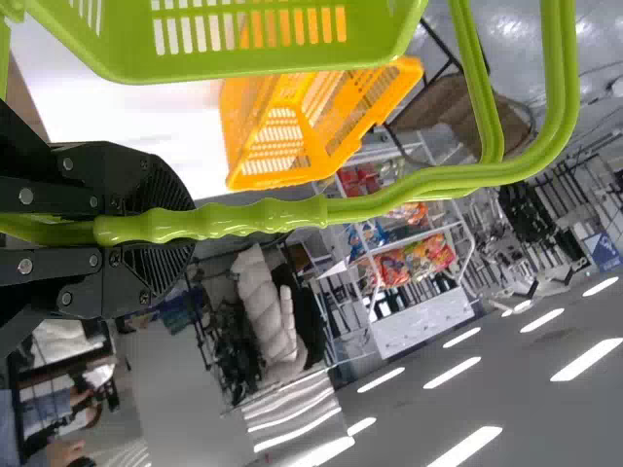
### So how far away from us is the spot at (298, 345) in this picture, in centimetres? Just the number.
373.0

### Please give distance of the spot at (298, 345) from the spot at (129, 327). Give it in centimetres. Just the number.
213.5

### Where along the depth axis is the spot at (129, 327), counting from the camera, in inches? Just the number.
175.9

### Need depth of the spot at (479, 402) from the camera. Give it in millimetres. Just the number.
4740

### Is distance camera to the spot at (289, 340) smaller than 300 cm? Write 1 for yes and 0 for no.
0

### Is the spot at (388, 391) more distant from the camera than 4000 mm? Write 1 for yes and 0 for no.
1

